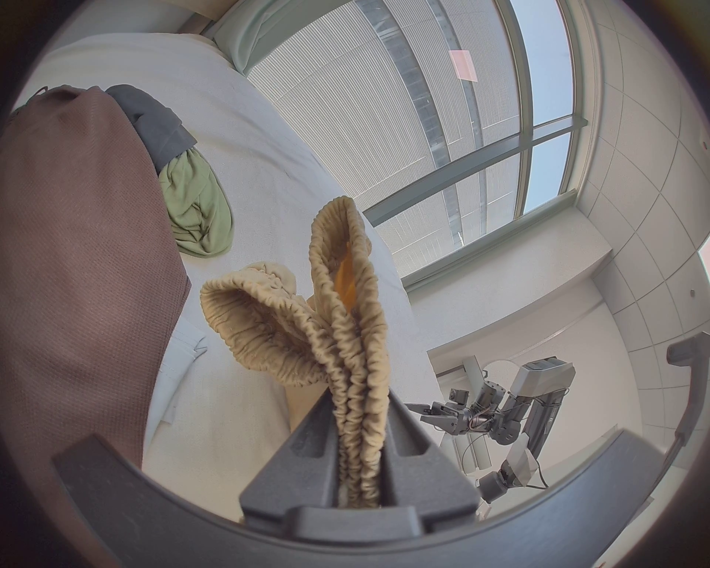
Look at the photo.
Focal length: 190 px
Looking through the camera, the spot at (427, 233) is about 1762mm away.
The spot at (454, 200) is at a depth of 1481mm.
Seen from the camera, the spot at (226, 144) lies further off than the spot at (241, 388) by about 109mm.
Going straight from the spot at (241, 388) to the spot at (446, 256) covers 2214mm.
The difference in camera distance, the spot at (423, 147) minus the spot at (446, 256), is -867mm.
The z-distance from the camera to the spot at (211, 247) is 182mm.
